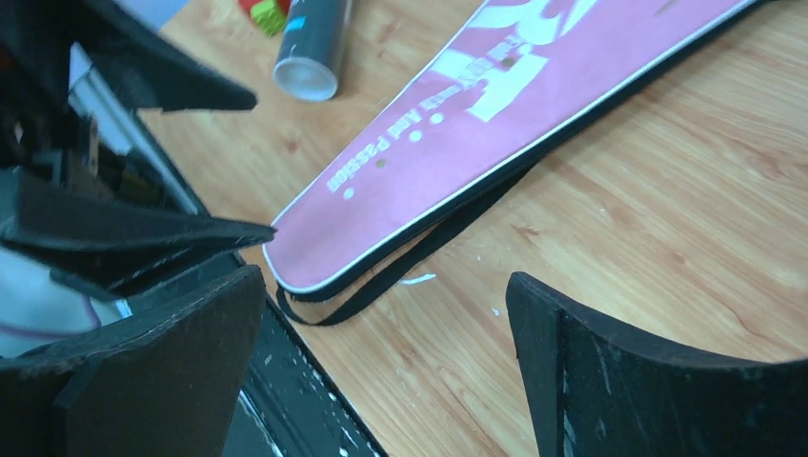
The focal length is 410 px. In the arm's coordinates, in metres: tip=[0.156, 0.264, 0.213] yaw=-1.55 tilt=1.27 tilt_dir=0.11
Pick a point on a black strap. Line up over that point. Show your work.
Black strap: at (467, 214)
Going straight down, the gripper lands at: (463, 337)
Gap right in the picture ≈ 0.010 m
Gap up in the picture ≈ 0.104 m
Picture right, in the arm's axes = (cos(yaw), sin(yaw)) = (cos(-1.55), sin(-1.55)) = (0.021, -1.000)
Picture up, in the arm's axes = (-sin(yaw), cos(yaw)) = (1.000, 0.021)
Move = gap right × picture right + gap up × picture up = 0.010 × (0.021, -1.000) + 0.104 × (1.000, 0.021) = (0.104, -0.008) m
Target = tip + move = (0.156, 0.264) + (0.104, -0.008) = (0.260, 0.256) m
Distance to move = √(0.104² + (-0.008)²) = 0.104 m
Lined up already (within 0.02 m)? 0.104 ≥ 0.02, so no
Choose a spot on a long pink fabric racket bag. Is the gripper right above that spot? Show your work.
Long pink fabric racket bag: at (545, 61)
Going straight down, the gripper lands at: (463, 337)
Gap right in the picture ≈ 0.091 m
Gap up in the picture ≈ 0.223 m
Picture right, in the arm's axes = (cos(yaw), sin(yaw)) = (cos(-1.55), sin(-1.55)) = (0.021, -1.000)
Picture up, in the arm's axes = (-sin(yaw), cos(yaw)) = (1.000, 0.021)
Move = gap right × picture right + gap up × picture up = 0.091 × (0.021, -1.000) + 0.223 × (1.000, 0.021) = (0.225, -0.086) m
Target = tip + move = (0.156, 0.264) + (0.225, -0.086) = (0.381, 0.178) m
Distance to move = √(0.225² + (-0.086)²) = 0.241 m
Lined up (within 0.02 m)? 0.241 ≥ 0.02, so no
